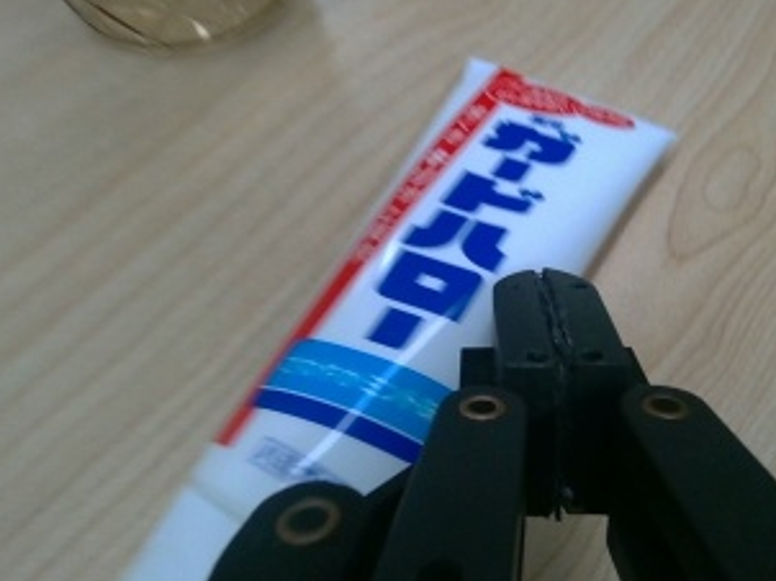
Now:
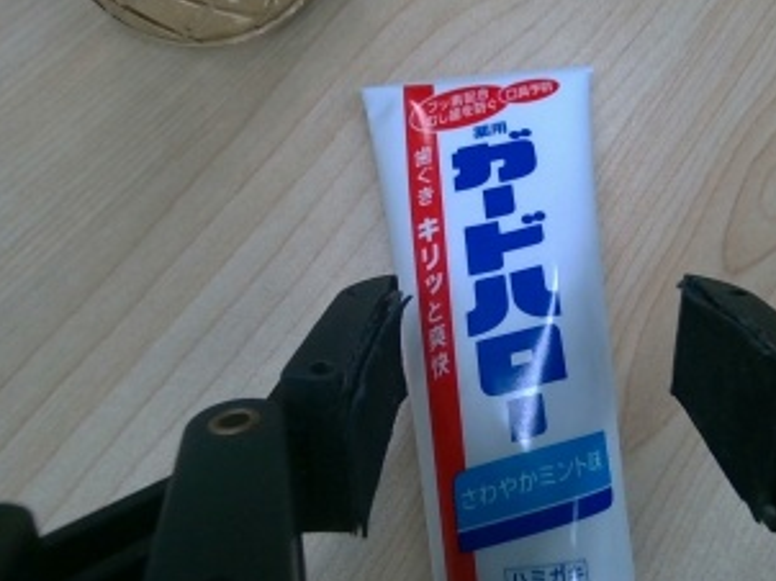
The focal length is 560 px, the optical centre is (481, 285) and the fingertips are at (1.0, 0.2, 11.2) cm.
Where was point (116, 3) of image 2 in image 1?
[90, 3]
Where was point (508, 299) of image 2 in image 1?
[456, 235]
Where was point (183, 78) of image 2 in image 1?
[146, 78]
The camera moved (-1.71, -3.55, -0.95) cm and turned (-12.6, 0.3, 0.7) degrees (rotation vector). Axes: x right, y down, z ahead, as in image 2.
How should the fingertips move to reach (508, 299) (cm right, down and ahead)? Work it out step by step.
Same point in image 1: (456, 235)
Lens distortion: small
Without the rotation = (456, 235) rotated by (12.6, -0.3, -0.7) degrees = (450, 107)
Disparity in y = 107 - 299 = -192 px
Pixels from centre = 107 - 285 = -178 px
Depth = (focal length * move down - pixels from centre * move ahead) / disparity = (560 * (-3.55) - (-178) * (-0.95)) / (-192) = (-1988 - 169.1) / (-192) = -2157.1 / (-192) = 11.2 cm
Right of the camera = (x - centre x) * depth / focal length = (508 - 481) * 11.2 / 560 = 0.5 cm
Down from the camera = (y - centre y) * depth / focal length = (299 - 285) * 11.2 / 560 = 0.3 cm
From the fingertips = (right, down, depth) - fingertips = (0.5, 0.3, 11.2) - (1.0, 0.2, 11.2) = (-0.5, 0.1, 0.0) cm
Is that point where the fingertips would close? yes
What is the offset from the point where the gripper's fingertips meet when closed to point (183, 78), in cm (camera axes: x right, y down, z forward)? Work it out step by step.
Same point in image 1: (146, 78)
Lens distortion: small
Without the rotation = (146, 78) rotated by (12.6, -0.3, -0.7) degrees = (99, -73)
Disparity in y = -73 - 78 = -151 px
Pixels from centre = -73 - 285 = -358 px
Depth = (focal length * move down - pixels from centre * move ahead) / disparity = (560 * (-3.55) - (-358) * (-0.95)) / (-151) = (-1988 - 340.1) / (-151) = -2328.1 / (-151) = 15.4 cm
Right of the camera: about -8.3 cm
Down from the camera: about -5.8 cm
From the fingertips = (right, down, depth) - fingertips = (-8.3, -5.8, 15.4) - (1.0, 0.2, 11.2) = (-9.3, -6.0, 4.2) cm
Is that point where the fingertips would close? no
